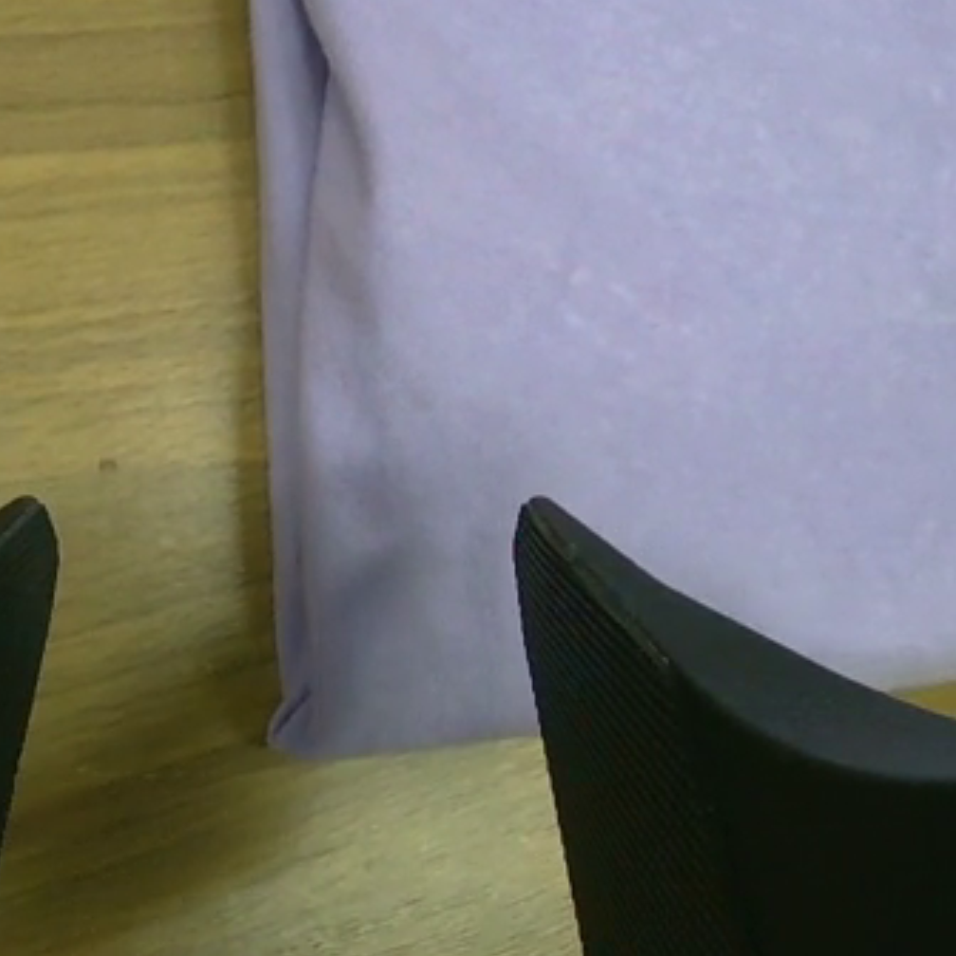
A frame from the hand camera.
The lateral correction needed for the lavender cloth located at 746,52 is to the right.
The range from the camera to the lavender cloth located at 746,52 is 0.22 m.
